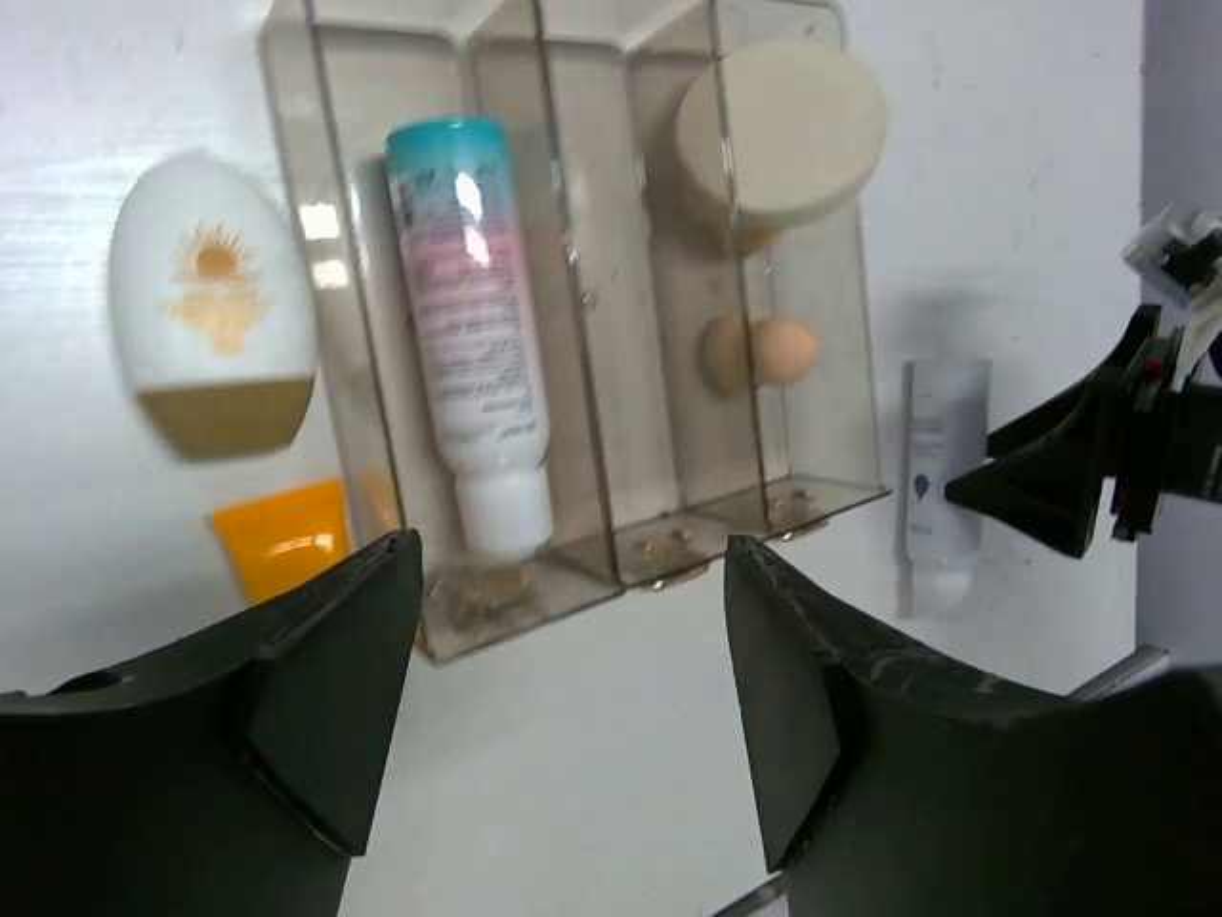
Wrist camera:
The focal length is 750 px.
[request] Give me the depth of the orange tube at pixel (281, 539). No need to be exact. Write numbers in words.
[reply] Two hundred seventy millimetres.
[request] For this photo, is the white egg-shaped bottle at pixel (210, 287) or the plain white tube at pixel (948, 415) closer to the camera?
[reply] The white egg-shaped bottle.
[request] How big is the white egg-shaped bottle at pixel (210, 287) along its longest side? No need to be exact. Write numbers in words.
[reply] One hundred millimetres.
